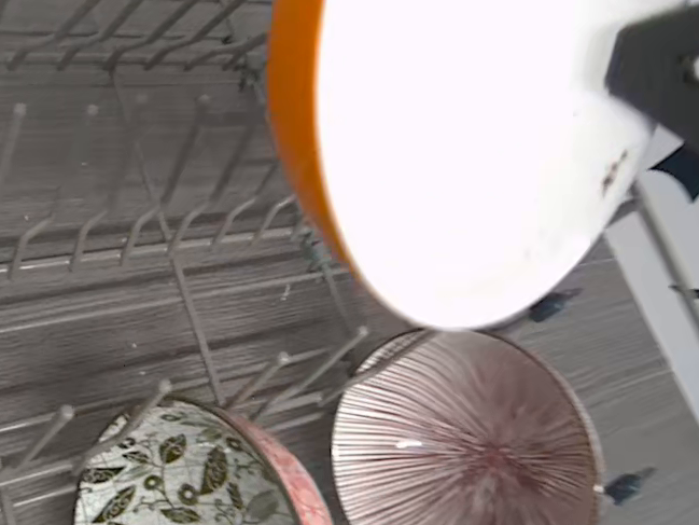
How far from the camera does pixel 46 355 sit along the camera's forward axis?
0.32 meters

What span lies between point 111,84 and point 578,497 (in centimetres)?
31.3

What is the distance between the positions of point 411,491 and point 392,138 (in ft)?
0.67

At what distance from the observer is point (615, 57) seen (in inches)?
8.88

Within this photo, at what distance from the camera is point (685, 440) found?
61.5 centimetres

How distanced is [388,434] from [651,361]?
347mm

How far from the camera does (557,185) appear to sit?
0.741 ft

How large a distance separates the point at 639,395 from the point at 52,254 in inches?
17.67

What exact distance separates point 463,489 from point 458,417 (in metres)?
0.03

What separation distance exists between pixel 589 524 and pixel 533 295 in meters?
0.13

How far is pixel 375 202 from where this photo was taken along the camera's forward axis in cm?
19.0

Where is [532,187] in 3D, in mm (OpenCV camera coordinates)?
(45, -17, 224)

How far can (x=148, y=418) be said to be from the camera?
26.7cm

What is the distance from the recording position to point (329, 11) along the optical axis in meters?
0.17

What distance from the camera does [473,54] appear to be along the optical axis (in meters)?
0.21

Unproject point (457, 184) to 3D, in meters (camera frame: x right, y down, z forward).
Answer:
(0.025, -0.018, 0.214)

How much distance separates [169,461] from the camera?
0.940 feet

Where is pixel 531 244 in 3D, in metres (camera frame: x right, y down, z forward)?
(0.045, -0.003, 0.220)
